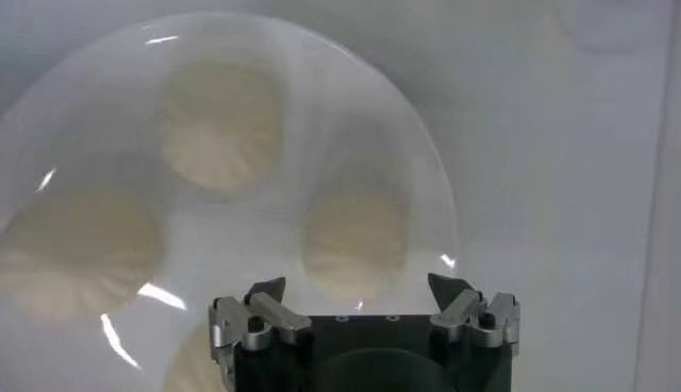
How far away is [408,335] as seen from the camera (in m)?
0.15

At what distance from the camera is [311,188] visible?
25.9cm

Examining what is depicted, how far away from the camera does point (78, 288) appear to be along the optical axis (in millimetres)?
228

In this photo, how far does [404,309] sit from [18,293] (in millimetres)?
257

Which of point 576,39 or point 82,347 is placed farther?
point 576,39

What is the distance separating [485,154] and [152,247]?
0.882ft

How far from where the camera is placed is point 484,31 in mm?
292

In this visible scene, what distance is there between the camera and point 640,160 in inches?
13.13

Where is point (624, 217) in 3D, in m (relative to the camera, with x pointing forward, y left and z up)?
(0.334, -0.270, -0.015)

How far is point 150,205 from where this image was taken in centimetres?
23.7

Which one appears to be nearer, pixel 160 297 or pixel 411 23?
pixel 160 297

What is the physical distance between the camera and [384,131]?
0.25 m

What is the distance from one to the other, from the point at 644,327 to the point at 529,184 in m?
0.20

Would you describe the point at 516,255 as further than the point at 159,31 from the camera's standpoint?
Yes

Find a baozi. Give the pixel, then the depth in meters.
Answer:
(353, 240), 0.267 meters

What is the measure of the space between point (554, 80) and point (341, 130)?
20.5 centimetres

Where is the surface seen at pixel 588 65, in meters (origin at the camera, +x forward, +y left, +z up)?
(0.315, -0.224, 0.124)

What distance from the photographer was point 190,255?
0.25 metres
